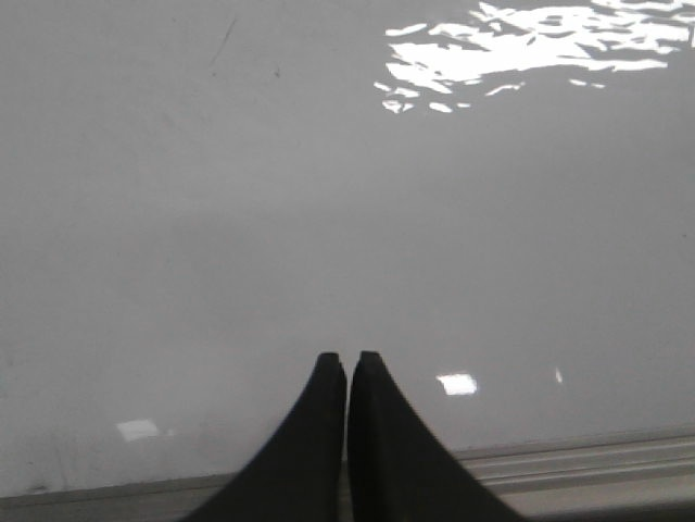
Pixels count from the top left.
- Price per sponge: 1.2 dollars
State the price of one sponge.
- One sponge costs 1.2 dollars.
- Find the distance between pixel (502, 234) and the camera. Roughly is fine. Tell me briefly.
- The camera depth at pixel (502, 234) is 155 millimeters.
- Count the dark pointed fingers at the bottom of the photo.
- Two
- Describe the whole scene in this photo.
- A glossy, pale grey surface fills most of the view, with bright reflections near the top and a few smaller ones lower down. Two dark, pointed gripper fingers reach in from the bottom edge. A ridged edge or strip runs along the bottom behind them.
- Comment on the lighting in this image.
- The lighting is rather dim overall, with bright glare reflecting off the shiny surface.
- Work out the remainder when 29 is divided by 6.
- The remainder is 5, because 6 times 4 is 24 and 29 minus 24 is 5.
